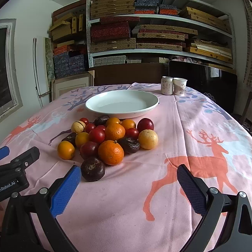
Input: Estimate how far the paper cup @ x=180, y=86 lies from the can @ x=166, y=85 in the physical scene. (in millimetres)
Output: 66mm.
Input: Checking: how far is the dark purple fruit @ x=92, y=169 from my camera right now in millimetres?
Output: 173mm.
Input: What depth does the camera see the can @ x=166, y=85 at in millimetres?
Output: 538mm.
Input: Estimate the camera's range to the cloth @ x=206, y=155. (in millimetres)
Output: 198mm.
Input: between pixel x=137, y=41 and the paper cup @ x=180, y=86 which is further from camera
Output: Pixel x=137, y=41.
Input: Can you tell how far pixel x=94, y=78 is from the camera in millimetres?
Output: 1322mm.
